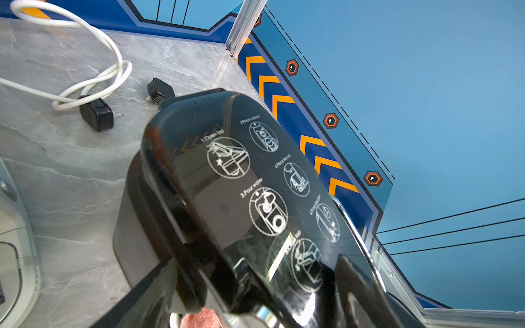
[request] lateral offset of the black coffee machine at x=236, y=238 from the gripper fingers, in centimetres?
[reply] Left by 0.9 cm
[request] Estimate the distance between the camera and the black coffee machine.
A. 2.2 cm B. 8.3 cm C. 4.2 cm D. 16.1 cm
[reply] B. 8.3 cm
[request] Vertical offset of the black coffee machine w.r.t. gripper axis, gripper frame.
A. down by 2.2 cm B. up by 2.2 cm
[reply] B. up by 2.2 cm
